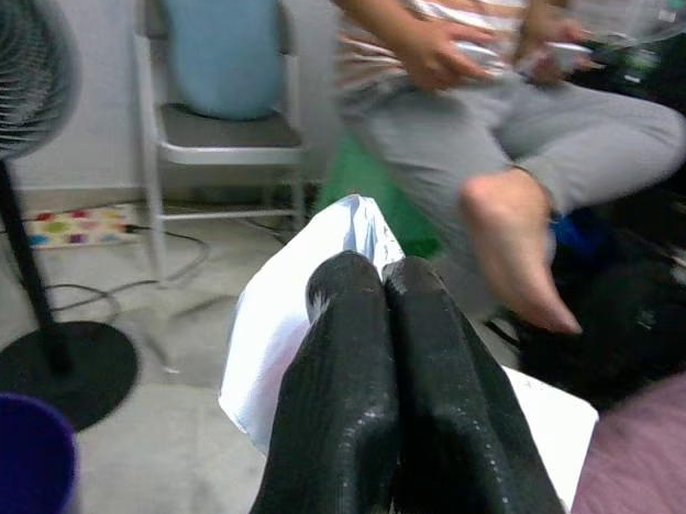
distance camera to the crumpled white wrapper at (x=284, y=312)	10.7 cm
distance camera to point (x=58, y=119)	56.8 cm
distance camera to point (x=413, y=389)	6.0 cm
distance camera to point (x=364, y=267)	8.8 cm
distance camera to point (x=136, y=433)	88.4 cm
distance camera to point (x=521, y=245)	58.6 cm
